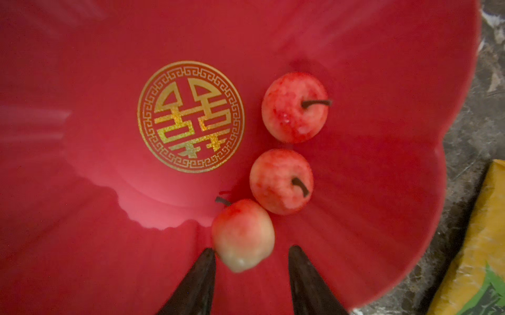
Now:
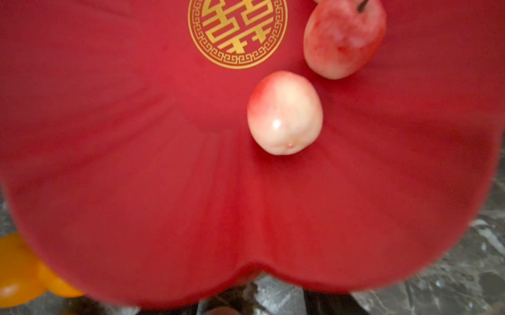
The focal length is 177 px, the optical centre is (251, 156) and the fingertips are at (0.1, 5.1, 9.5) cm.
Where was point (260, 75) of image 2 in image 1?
[212, 182]
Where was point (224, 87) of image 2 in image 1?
[172, 187]
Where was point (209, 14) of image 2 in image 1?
[163, 111]
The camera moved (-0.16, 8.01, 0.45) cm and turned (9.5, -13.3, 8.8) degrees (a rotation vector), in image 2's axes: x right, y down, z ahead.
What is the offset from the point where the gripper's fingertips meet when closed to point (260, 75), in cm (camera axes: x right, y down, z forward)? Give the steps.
Same point in image 1: (212, 182)
Lens distortion: small
Without the rotation = (212, 182) rotated by (-9.5, 13.3, -8.8) degrees = (260, 215)
Shift in y = 215 − 75 = 140 px
Pixels from centre = 215 − 156 = 59 px
Depth = (focal length × move down − pixels from centre × move ahead) ÷ shift = (177 × 8.01 − 59 × 0.45) ÷ 140 = (1417.77 − 26.55) ÷ 140 = 1391.22 ÷ 140 = 9.9 cm
Right of the camera ≈ 0.5 cm
Down from the camera ≈ -4.2 cm
Offset = (right, down, depth) − fingertips = (0.5, -4.2, 9.9) − (0.1, 5.1, 9.5) = (0.4, -9.3, 0.4) cm
Between the fingers? no
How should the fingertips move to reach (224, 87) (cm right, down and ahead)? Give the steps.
Same point in image 1: (172, 187)
Lens distortion: small
Without the rotation = (172, 187) rotated by (-9.5, 13.3, -8.8) degrees = (222, 224)
Shift in y = 224 − 87 = 137 px
Pixels from centre = 224 − 156 = 68 px
Depth = (focal length × move down − pixels from centre × move ahead) ÷ shift = (177 × 8.01 − 68 × 0.45) ÷ 137 = (1417.77 − 30.6) ÷ 137 = 1387.17 ÷ 137 = 10.1 cm
Right of the camera ≈ -1.6 cm
Down from the camera ≈ -3.7 cm
Offset = (right, down, depth) − fingertips = (-1.6, -3.7, 10.1) − (0.1, 5.1, 9.5) = (-1.7, -8.8, 0.6) cm
Between the fingers? no
